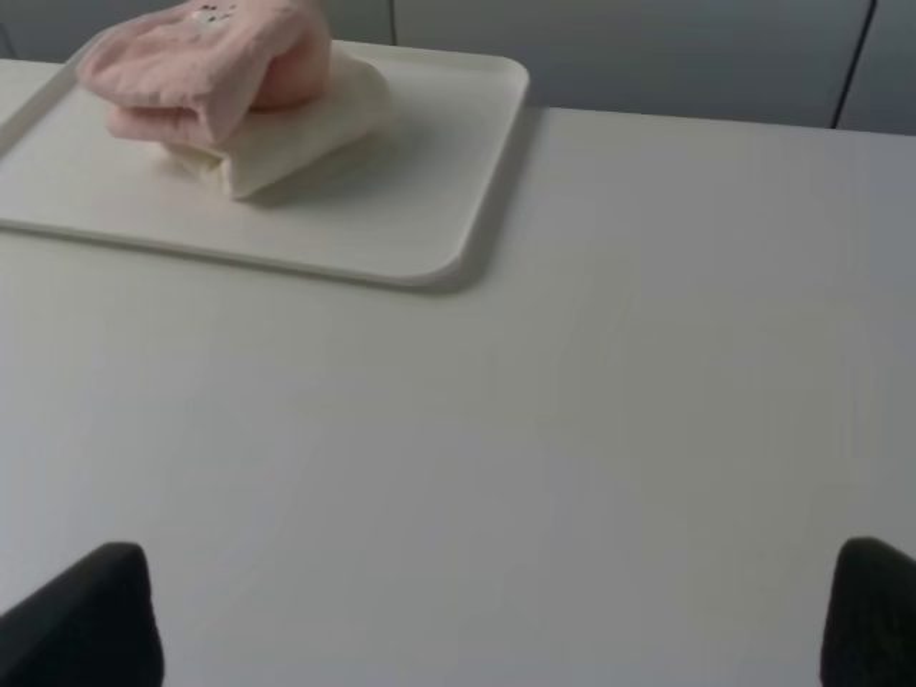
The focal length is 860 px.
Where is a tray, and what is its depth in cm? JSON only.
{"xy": [387, 211], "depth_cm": 57.9}
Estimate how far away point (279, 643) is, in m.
0.379
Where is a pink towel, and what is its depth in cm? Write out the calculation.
Position in the image: (182, 70)
Opposite edges: (110, 101), (327, 33)
Apparent size = √((327 − 110)² + (101 − 33)²) = 227 px
True size ≈ 14.8 cm
Distance = focal length × true size / apparent size = 860 × 14.8 / 227 = 56.1 cm
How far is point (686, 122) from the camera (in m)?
0.626
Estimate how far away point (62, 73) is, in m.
0.694
